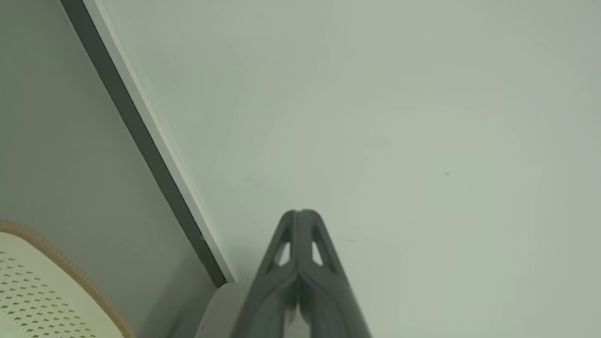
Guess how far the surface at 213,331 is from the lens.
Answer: 63.8cm.
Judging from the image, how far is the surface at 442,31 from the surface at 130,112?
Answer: I get 53.0cm.
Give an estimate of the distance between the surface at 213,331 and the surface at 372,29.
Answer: That's roughly 60.3cm.
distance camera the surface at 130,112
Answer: Around 62.2cm.
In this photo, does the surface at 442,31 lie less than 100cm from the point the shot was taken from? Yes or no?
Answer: Yes
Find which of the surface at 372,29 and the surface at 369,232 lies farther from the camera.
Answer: I think the surface at 369,232.
